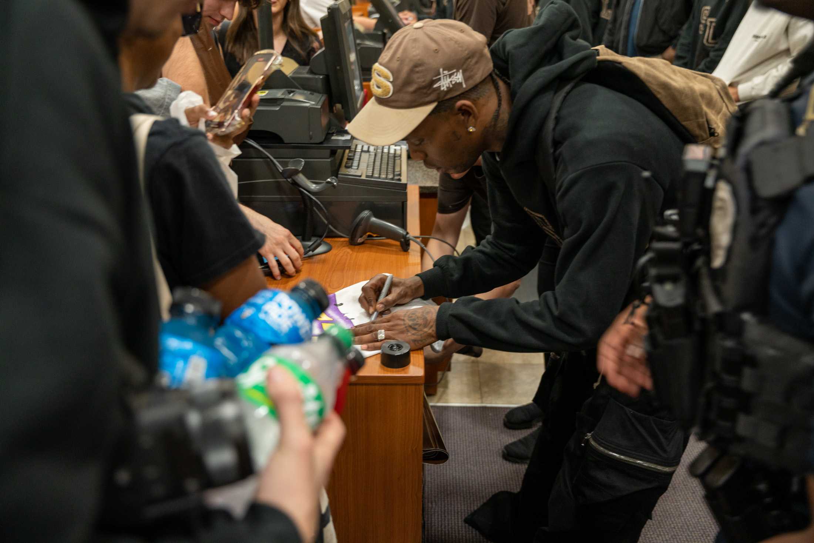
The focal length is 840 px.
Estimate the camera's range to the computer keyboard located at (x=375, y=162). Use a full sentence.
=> The depth of the computer keyboard located at (x=375, y=162) is 2.23 metres.
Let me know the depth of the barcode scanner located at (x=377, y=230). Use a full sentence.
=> The depth of the barcode scanner located at (x=377, y=230) is 2.09 metres.
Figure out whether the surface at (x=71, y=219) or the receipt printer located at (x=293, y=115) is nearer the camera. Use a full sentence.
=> Of the receipt printer located at (x=293, y=115) and the surface at (x=71, y=219), nearest the camera position is the surface at (x=71, y=219).
